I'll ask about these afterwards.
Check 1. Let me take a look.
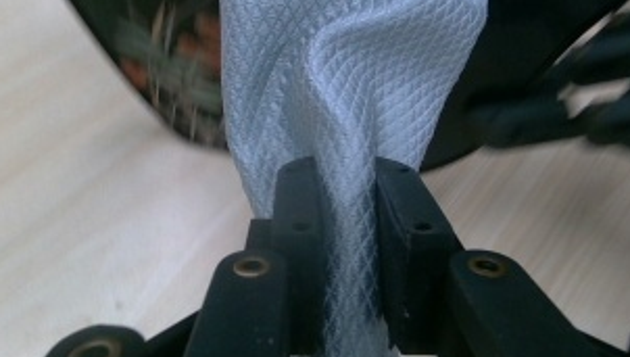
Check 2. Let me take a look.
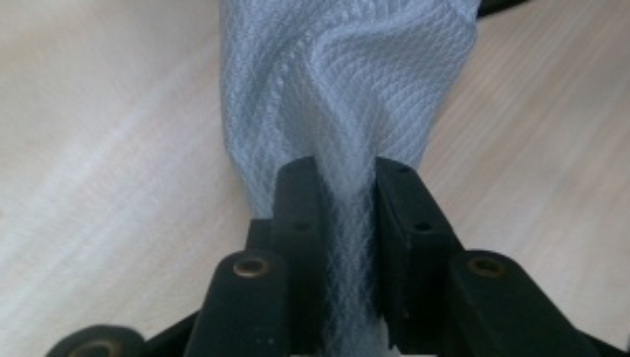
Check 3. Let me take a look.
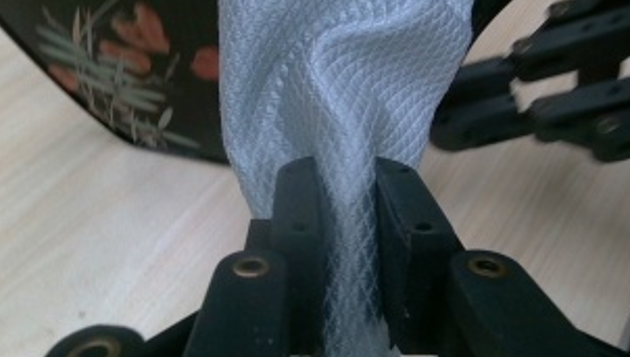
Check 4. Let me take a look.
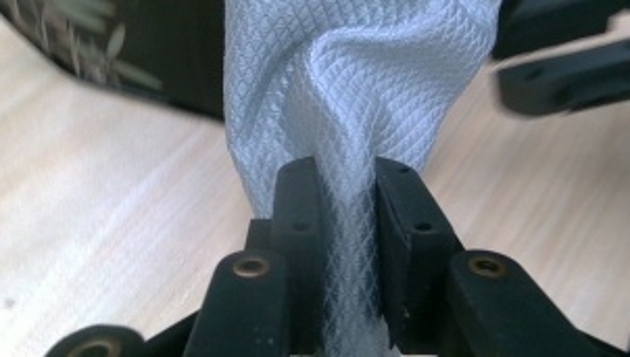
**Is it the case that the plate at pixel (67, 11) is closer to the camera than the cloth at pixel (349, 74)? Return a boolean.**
False

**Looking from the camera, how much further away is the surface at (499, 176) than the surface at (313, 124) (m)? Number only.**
0.134

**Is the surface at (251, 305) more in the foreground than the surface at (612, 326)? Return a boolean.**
True

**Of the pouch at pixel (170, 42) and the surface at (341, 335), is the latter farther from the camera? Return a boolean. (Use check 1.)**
False

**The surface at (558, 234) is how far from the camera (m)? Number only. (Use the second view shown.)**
0.167

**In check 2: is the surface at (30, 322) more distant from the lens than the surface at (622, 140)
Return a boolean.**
False

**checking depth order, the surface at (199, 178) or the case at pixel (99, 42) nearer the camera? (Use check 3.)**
case at pixel (99, 42)

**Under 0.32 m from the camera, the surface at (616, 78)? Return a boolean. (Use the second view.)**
True

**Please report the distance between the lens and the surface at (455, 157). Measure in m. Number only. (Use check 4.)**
0.223

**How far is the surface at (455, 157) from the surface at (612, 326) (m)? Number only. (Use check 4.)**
0.106

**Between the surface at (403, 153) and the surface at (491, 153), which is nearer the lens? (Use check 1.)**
surface at (403, 153)

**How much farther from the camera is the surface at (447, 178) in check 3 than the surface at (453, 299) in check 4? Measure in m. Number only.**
0.211

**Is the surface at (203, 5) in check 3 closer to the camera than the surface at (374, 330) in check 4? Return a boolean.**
False

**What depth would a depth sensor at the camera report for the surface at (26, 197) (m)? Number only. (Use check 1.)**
0.224

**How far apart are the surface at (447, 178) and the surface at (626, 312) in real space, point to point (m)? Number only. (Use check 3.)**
0.128

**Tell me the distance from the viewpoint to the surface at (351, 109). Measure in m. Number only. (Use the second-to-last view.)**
0.095

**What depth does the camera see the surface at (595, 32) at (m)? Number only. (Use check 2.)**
0.189

